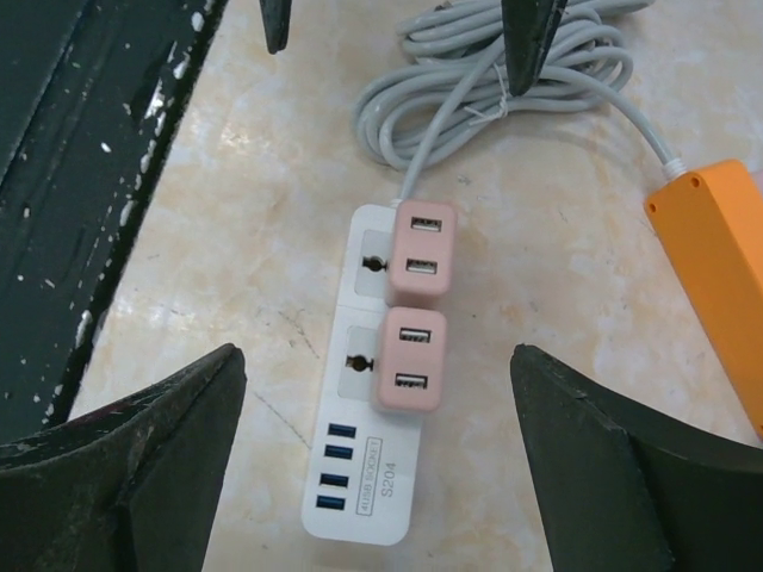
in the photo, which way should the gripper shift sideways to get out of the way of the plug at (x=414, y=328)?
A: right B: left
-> B
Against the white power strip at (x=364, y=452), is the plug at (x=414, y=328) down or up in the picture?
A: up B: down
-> A
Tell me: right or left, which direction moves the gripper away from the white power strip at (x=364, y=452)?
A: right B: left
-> A
